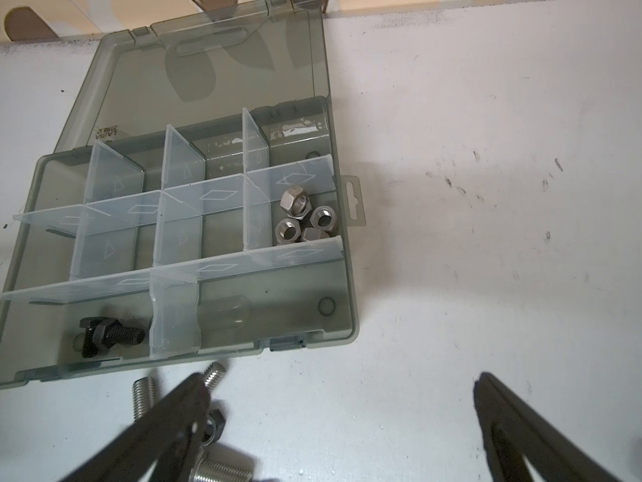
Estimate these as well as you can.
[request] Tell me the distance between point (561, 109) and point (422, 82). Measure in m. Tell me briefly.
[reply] approx 0.136 metres
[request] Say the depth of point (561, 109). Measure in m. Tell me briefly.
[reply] Somewhere near 0.248 metres.
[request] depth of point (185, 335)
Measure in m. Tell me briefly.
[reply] That's 0.233 metres.
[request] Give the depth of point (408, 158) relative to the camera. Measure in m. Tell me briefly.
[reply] 0.264 metres.
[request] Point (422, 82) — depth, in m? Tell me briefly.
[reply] 0.287 metres or so.
